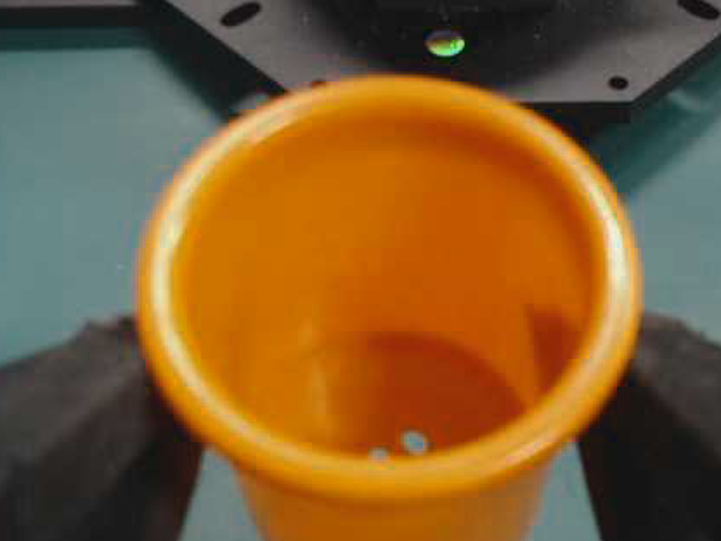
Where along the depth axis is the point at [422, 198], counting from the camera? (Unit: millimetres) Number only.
144
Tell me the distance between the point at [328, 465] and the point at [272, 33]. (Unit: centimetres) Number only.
15.3
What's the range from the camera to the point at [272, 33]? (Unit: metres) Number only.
0.240
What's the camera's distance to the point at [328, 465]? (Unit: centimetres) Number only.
10.5
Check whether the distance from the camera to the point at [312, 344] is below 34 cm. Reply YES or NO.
YES
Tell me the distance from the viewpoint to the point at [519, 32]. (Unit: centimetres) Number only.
23.4
